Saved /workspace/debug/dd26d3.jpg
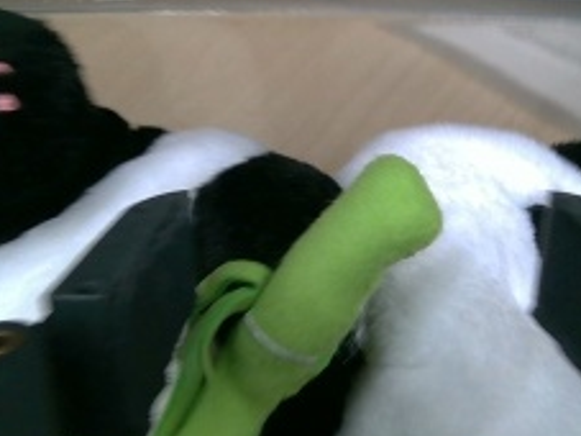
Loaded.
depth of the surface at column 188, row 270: 9 cm.
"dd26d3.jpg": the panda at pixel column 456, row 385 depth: 11 cm.
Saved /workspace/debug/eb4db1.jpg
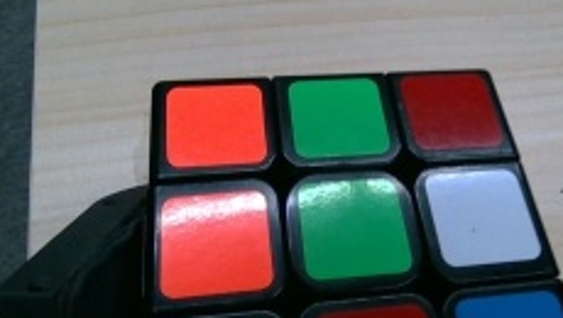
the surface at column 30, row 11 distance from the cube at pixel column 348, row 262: 112 cm.
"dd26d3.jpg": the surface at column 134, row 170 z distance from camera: 14 cm.
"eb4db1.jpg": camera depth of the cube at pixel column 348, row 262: 7 cm.
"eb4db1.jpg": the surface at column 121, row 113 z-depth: 15 cm.
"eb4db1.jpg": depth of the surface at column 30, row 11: 104 cm.
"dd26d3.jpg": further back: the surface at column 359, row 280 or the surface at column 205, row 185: The surface at column 205, row 185.
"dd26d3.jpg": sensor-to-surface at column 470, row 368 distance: 11 cm.
